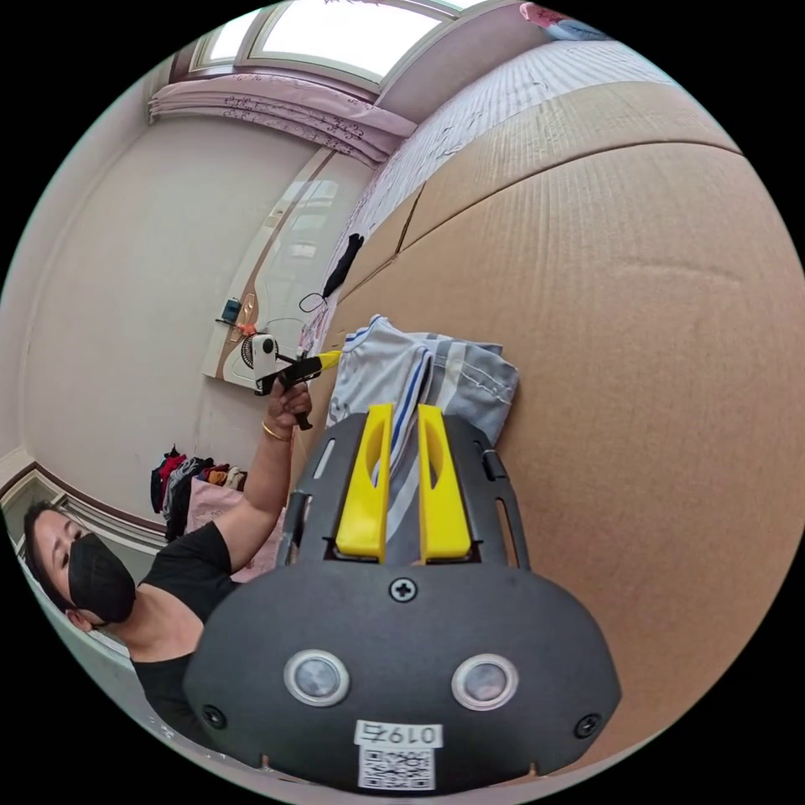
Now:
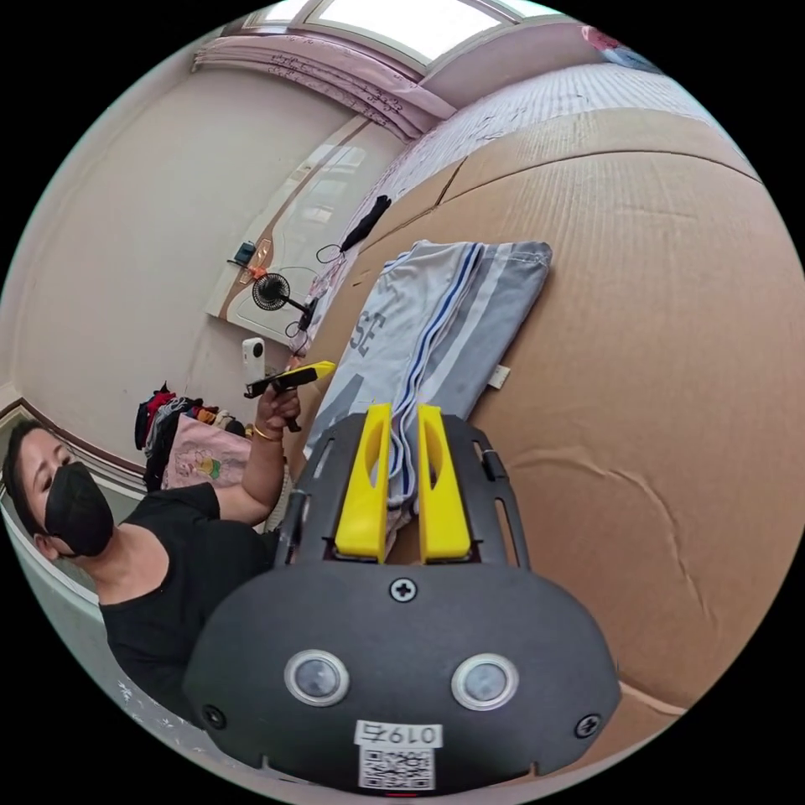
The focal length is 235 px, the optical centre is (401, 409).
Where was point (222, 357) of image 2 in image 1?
[225, 415]
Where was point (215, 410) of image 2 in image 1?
[226, 468]
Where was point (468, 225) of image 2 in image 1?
[426, 290]
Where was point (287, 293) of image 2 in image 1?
[276, 349]
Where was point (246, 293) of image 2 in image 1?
[238, 351]
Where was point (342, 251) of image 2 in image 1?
[324, 298]
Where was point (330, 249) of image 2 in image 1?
[312, 298]
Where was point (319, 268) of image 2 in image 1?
[305, 318]
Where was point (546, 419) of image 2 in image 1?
hidden
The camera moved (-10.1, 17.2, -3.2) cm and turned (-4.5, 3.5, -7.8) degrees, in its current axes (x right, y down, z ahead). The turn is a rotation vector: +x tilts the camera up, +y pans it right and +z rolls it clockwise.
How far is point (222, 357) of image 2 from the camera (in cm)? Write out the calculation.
Match in image 1: (225, 415)
Lens distortion: too large to triangulate
Estimated depth: about 186.7 cm
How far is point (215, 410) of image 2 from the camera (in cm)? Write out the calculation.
Match in image 1: (226, 468)
Lens distortion: too large to triangulate
Estimated depth: about 185.3 cm
